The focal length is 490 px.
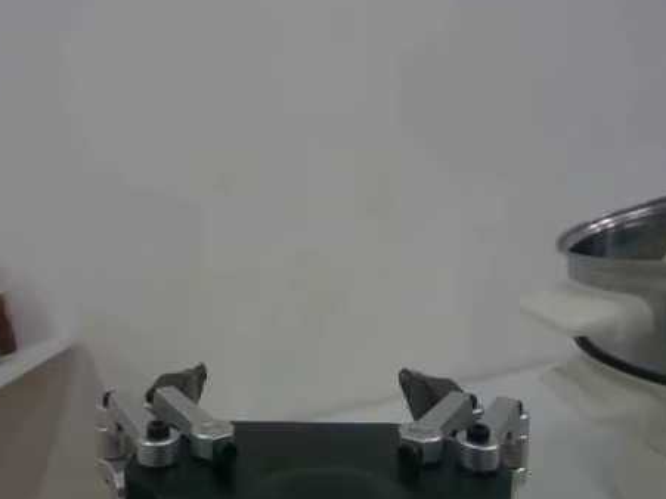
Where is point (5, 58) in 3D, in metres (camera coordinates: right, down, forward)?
(-0.456, -0.267, 0.634)

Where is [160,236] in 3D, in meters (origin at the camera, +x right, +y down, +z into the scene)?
(-0.247, -0.018, 0.674)

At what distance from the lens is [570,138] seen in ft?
2.184

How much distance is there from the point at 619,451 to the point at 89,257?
0.657 metres

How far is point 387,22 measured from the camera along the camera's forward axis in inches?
25.33

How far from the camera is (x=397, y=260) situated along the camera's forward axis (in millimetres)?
684

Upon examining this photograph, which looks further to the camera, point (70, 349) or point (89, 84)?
point (70, 349)

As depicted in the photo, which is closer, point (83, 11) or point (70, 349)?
point (83, 11)

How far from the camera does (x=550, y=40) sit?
651 millimetres

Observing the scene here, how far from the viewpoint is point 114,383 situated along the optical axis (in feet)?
2.311

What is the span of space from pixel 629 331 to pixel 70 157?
0.675 m

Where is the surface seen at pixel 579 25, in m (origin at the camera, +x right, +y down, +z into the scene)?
(0.311, -0.283, 0.649)

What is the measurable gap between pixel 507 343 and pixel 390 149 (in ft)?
1.031

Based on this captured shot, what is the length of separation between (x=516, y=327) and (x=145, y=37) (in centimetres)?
64.4

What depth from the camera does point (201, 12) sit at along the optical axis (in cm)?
63.4

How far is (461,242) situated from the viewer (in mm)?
682

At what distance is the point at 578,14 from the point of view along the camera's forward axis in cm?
64.7

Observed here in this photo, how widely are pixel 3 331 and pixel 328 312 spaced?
1.512ft

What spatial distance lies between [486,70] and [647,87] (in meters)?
0.202

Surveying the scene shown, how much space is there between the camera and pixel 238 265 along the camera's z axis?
68.1 centimetres
